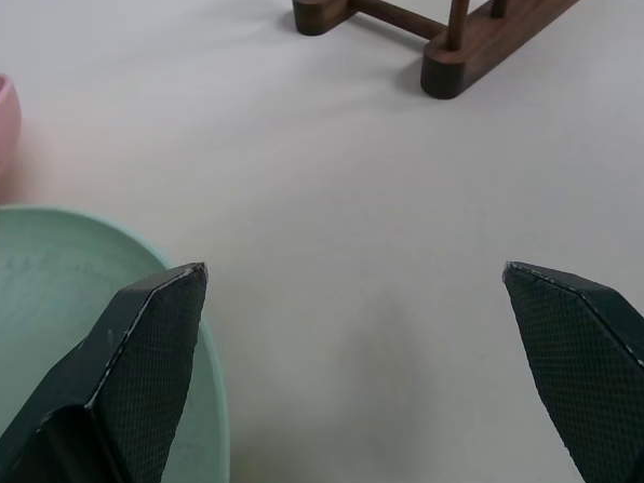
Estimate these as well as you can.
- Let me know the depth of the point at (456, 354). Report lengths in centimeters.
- 13.5cm
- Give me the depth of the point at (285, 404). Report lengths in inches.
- 5.1in
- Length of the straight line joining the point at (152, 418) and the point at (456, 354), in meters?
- 0.097m
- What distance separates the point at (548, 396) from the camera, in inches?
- 3.3in
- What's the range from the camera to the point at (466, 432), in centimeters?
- 12.1cm
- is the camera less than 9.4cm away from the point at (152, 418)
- Yes
